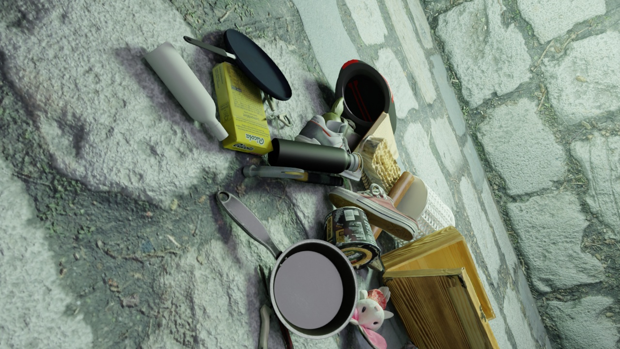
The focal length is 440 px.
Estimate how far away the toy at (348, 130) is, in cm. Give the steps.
Edges: (333, 103), (353, 150)
Physical size parallel to the image plane ≈ 13.7 cm
Size in the image = √((353 − 333)² + (150 − 103)²) = 51 px
Distance = focal length × physical size ÷ size in the image = 440 × 13.7 ÷ 51 = 118.2 cm
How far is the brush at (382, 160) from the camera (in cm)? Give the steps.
Edges: (386, 139), (386, 192)
Physical size parallel to the image plane ≈ 14.5 cm
Size in the image = 192 − 139 = 53 px
Distance = focal length × physical size ÷ size in the image = 440 × 14.5 ÷ 53 = 120.4 cm
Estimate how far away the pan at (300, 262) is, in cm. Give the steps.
Edges: (230, 194), (304, 338)
Physical size parallel to the image plane ≈ 31.1 cm
Size in the image = √((304 − 230)² + (338 − 194)²) = 162 px
Distance = focal length × physical size ÷ size in the image = 440 × 31.1 ÷ 162 = 84.5 cm
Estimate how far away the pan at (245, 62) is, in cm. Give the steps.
Edges: (185, 36), (285, 100)
Physical size parallel to the image plane ≈ 24.4 cm
Size in the image = √((285 − 185)² + (100 − 36)²) = 119 px
Distance = focal length × physical size ÷ size in the image = 440 × 24.4 ÷ 119 = 90.2 cm
